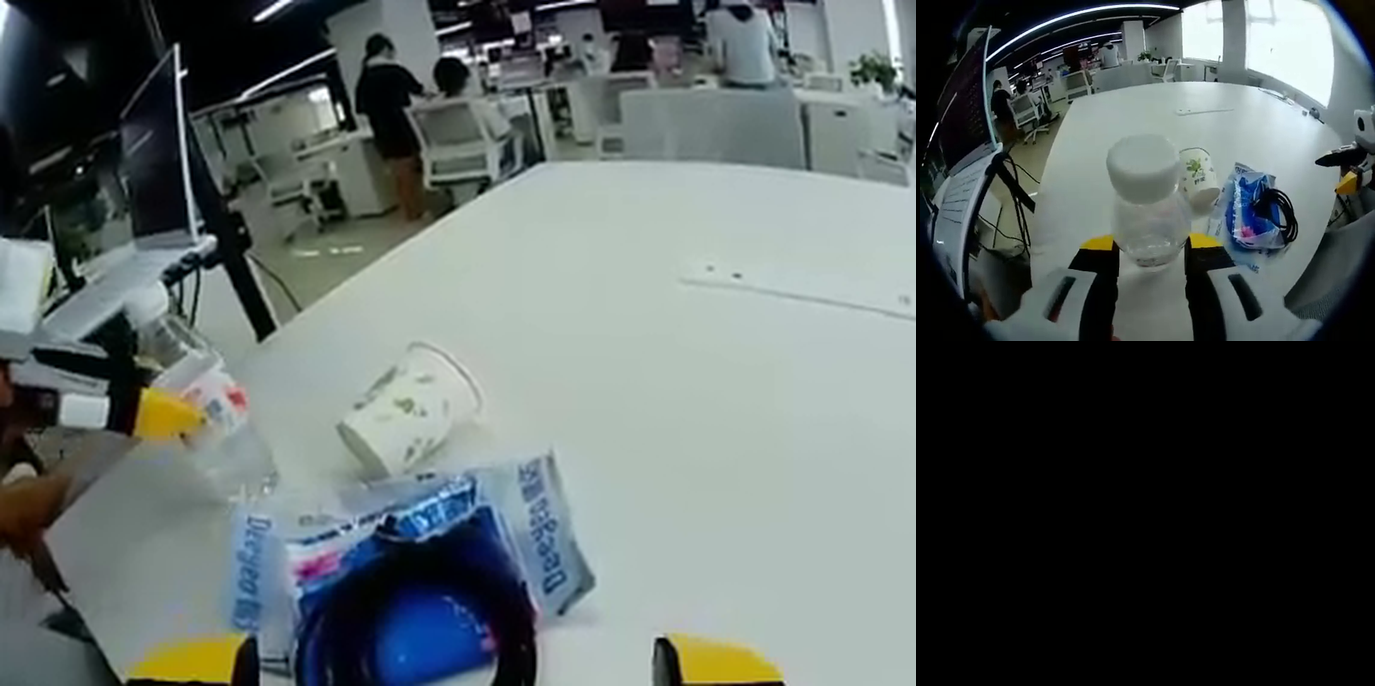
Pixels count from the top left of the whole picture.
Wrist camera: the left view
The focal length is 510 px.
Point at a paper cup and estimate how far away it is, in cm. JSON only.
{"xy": [409, 410], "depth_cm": 32.0}
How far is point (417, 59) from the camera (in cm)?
434.9
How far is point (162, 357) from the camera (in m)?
0.288
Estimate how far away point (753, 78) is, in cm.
174.6
